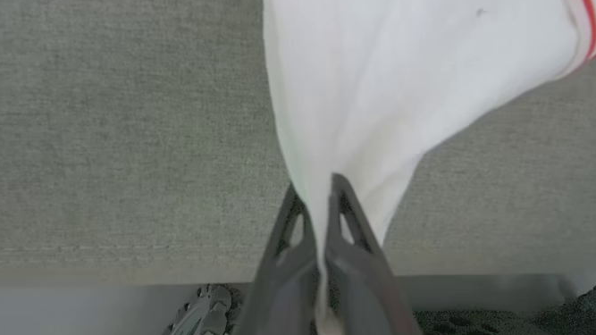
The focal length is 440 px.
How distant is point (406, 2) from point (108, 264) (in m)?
0.15

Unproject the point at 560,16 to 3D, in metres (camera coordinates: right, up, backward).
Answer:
(0.087, 0.050, -0.134)

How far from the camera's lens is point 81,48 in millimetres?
149

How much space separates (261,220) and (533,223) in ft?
0.39

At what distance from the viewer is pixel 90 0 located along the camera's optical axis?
14.5 centimetres

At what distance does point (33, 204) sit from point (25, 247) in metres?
0.02

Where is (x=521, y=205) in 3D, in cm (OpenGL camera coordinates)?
(9.8, -1.6, -18.7)

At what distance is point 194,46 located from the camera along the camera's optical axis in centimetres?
15.3

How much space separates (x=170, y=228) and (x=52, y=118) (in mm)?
58

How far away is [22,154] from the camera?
0.517 ft

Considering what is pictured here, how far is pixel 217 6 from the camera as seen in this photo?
150 millimetres

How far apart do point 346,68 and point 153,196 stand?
3.57 inches

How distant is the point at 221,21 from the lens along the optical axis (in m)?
0.15

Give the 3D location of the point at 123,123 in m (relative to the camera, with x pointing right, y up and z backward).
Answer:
(-0.061, 0.016, -0.158)

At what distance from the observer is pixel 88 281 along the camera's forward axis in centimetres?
18.6

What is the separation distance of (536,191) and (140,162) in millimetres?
163

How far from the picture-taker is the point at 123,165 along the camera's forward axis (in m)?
0.16

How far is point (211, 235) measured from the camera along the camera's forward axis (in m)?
0.18
